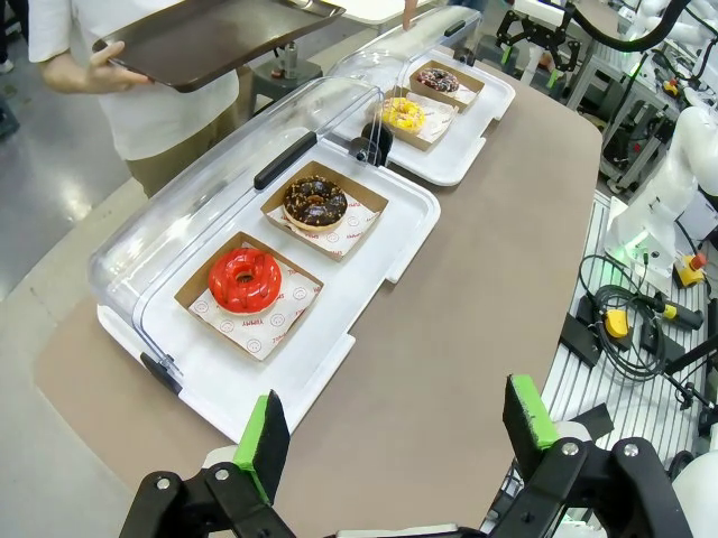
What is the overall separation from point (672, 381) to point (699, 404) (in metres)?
0.207

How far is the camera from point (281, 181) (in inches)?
24.13

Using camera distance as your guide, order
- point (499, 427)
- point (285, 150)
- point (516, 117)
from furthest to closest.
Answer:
point (516, 117)
point (499, 427)
point (285, 150)

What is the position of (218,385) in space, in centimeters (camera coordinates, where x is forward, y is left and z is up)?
(44.8, 16.5, -13.1)

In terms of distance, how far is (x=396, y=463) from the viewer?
0.435 metres

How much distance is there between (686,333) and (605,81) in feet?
7.732

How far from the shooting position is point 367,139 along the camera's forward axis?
2.003ft

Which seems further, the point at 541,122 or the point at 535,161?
the point at 541,122

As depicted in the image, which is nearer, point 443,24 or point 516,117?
point 443,24

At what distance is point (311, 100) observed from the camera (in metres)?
0.480

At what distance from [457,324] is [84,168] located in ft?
6.770

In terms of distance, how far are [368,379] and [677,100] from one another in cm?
239.9

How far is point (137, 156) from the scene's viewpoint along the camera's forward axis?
0.759 meters

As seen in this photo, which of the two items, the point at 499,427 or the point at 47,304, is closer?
the point at 499,427

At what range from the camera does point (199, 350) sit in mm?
466

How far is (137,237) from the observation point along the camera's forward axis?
0.363m

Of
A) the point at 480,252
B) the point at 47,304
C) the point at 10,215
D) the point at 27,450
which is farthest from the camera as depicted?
the point at 10,215

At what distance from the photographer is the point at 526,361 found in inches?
20.74

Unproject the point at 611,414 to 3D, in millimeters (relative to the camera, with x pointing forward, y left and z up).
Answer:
(647, -491, -271)

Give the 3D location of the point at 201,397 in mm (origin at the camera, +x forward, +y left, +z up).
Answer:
(419, 176, -138)

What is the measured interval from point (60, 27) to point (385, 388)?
778 millimetres

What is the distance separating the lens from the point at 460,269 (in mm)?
591

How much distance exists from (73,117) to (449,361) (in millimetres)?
2593
